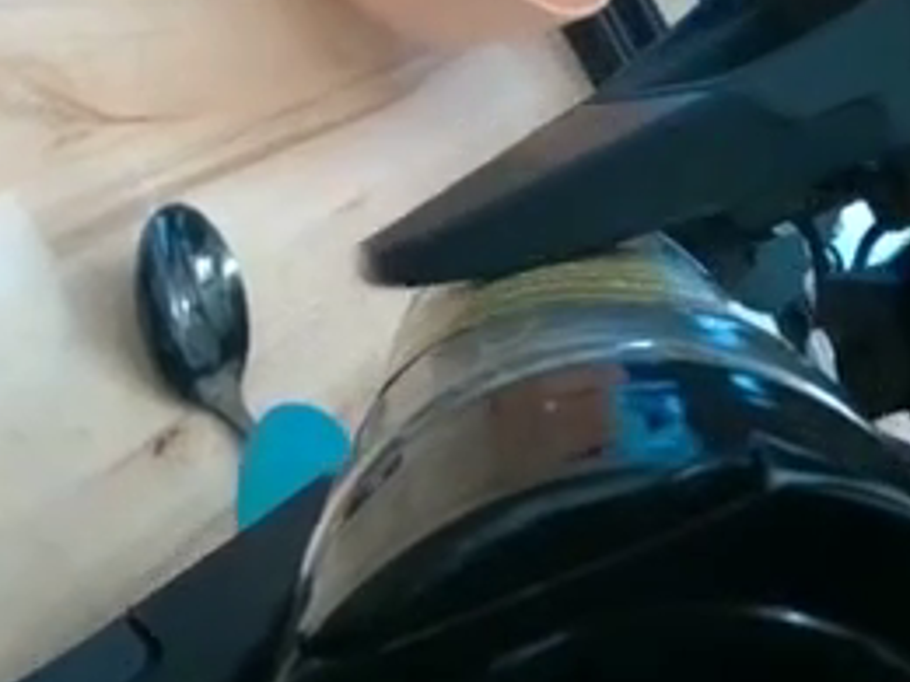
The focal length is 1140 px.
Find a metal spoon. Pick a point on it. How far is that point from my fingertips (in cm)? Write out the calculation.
Where the fingertips would meet: at (602, 524), depth ≈ 11.0 cm
Metal spoon: at (190, 295), depth ≈ 28.5 cm
Ahead = object depth - fingertip depth = 28.5 - 11.0 = 17.5 cm
Right of the fingertips ≈ -8.7 cm
Down from the fingertips ≈ -2.7 cm
Total distance = sqrt(ahead^2 + right^2 + down^2) = sqrt(17.5^2 + (-8.7)^2 + (-2.7)^2) = 19.7 cm
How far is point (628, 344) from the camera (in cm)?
8.5
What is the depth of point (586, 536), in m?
0.064
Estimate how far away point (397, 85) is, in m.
0.422
